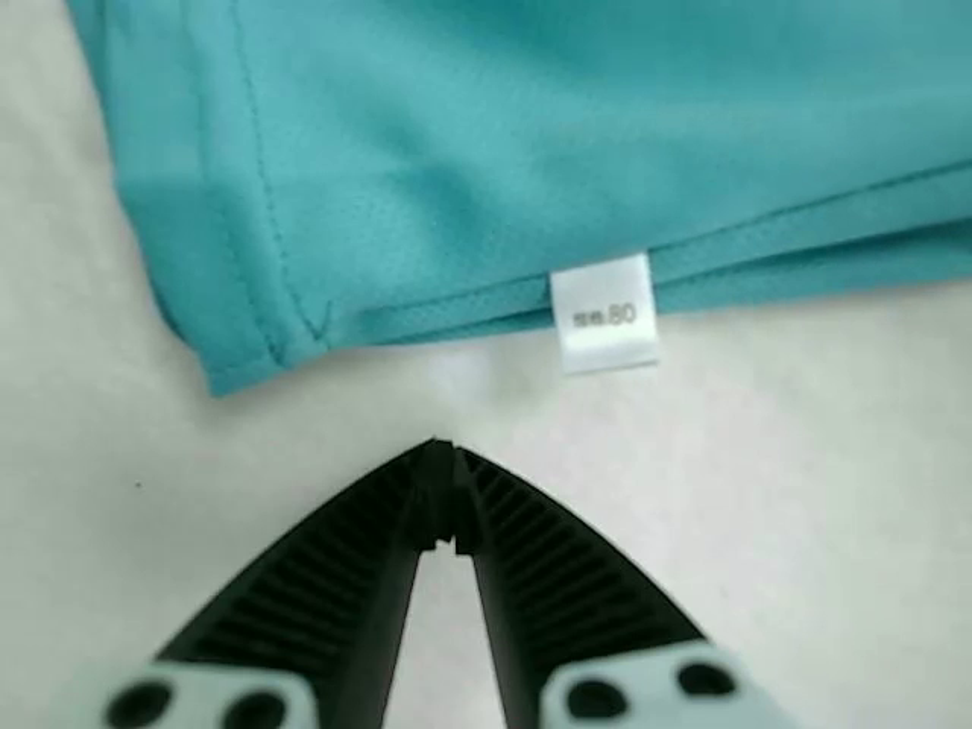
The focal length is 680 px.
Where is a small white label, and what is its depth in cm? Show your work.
Pixel: (602, 299)
Edge pixels: (598, 264), (612, 368)
Size in pixels = sqrt((612 - 598)^2 + (368 - 264)^2) = 105 px
Real size ≈ 1.6 cm
Distance = focal length * real size / size in pixels = 680 * 1.6 / 105 = 10.4 cm
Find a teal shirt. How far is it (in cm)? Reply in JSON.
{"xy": [350, 173], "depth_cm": 10.4}
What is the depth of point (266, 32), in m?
0.105
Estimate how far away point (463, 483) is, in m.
0.112
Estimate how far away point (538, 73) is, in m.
0.104
